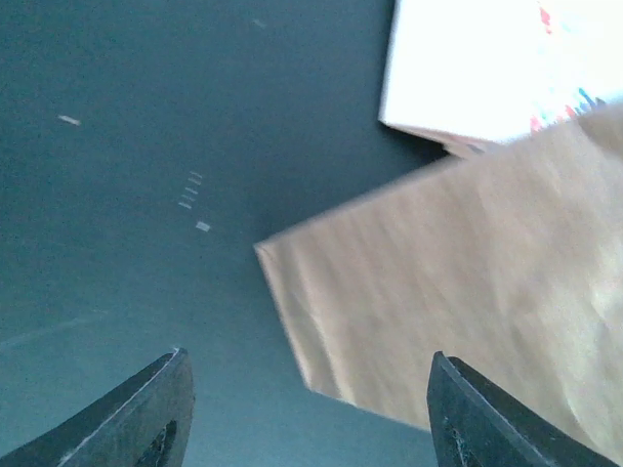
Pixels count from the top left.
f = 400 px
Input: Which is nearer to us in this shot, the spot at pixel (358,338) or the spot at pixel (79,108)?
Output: the spot at pixel (358,338)
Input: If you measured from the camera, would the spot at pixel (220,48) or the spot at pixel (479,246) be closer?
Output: the spot at pixel (479,246)
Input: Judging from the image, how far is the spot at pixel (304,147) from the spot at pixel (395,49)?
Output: 16.4 cm
